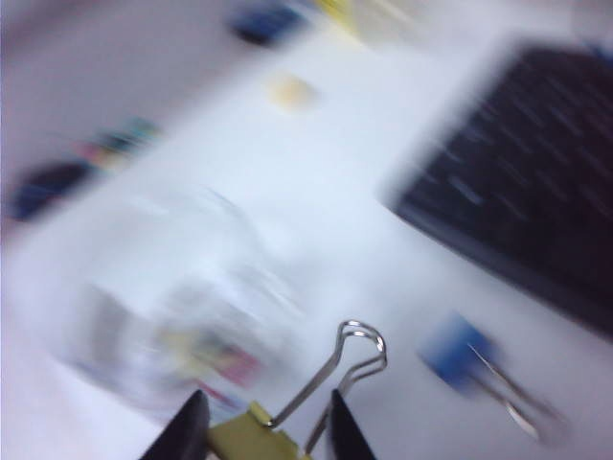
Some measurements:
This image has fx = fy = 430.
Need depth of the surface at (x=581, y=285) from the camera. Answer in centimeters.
17.9 centimeters.

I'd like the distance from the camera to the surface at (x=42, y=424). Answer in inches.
9.8 inches.

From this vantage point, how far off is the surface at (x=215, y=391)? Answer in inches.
7.4 inches.

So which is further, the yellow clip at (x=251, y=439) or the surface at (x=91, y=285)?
The surface at (x=91, y=285).

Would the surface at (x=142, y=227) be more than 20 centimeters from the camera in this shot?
Yep.

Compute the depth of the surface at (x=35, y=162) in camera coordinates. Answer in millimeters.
563 millimeters.

